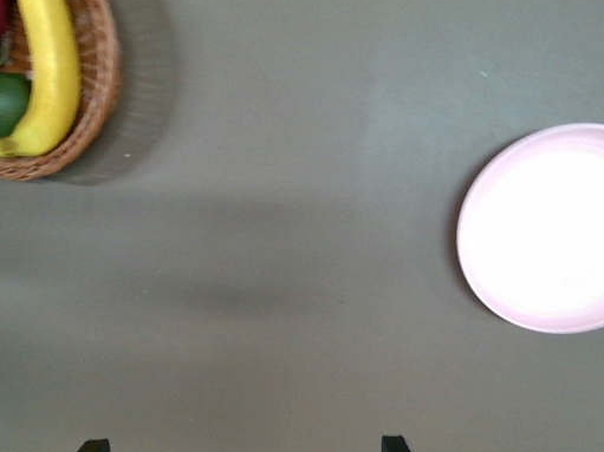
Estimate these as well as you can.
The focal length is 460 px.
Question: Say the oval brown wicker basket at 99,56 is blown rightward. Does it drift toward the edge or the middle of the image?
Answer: the middle

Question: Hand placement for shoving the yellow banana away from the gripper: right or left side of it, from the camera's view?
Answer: right

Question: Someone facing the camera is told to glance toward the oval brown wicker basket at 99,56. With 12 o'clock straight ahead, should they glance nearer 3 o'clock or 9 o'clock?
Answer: 3 o'clock

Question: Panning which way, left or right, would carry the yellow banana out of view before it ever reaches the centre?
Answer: right

